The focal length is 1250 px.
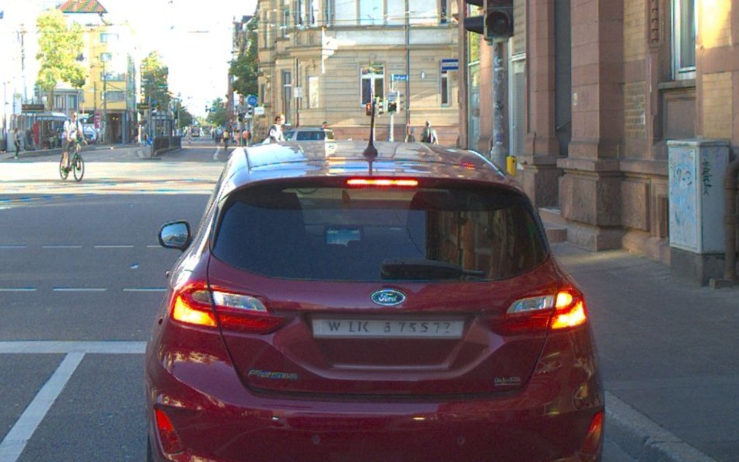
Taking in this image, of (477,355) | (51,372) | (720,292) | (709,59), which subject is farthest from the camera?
(709,59)

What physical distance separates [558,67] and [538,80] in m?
0.34

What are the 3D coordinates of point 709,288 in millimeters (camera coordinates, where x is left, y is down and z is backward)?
(-3031, 478, -11355)

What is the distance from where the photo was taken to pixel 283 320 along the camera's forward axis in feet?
13.9

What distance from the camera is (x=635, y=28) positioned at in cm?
1433

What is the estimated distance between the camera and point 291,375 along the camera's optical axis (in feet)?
13.8

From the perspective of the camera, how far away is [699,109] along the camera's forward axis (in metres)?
12.7

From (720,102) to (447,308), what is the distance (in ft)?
28.0

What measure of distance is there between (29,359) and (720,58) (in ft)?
23.3

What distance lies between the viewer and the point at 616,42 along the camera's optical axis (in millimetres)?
14614

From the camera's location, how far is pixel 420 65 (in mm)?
62298

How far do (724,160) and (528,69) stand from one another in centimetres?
675

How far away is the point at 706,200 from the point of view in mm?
11481

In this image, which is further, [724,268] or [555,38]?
[555,38]

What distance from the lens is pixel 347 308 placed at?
4198 millimetres

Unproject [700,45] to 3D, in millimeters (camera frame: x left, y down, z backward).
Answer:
(-3241, -1740, -12264)

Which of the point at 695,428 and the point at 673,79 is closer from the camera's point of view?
the point at 695,428

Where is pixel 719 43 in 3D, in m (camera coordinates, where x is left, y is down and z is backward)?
(-3.34, -1.71, -11.99)

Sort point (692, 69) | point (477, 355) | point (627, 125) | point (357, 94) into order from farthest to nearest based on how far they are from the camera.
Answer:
point (357, 94) > point (627, 125) > point (692, 69) > point (477, 355)

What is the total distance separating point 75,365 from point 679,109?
7669 millimetres

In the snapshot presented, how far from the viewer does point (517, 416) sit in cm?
420

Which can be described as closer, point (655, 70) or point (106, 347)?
point (106, 347)

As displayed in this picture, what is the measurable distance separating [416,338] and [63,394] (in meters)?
3.68
